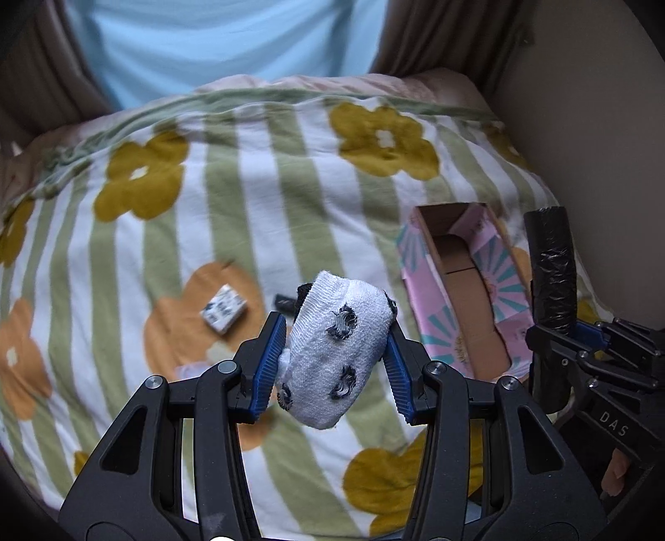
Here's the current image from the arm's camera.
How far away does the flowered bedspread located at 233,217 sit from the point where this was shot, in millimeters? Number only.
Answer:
430
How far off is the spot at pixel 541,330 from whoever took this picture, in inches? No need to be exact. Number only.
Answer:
5
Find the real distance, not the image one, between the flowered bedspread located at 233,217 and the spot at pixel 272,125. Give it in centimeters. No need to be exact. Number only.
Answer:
25
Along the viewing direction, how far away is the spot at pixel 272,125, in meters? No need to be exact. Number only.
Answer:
0.53
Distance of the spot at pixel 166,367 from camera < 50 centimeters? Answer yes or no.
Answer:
yes
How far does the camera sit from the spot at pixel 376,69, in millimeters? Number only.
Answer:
736
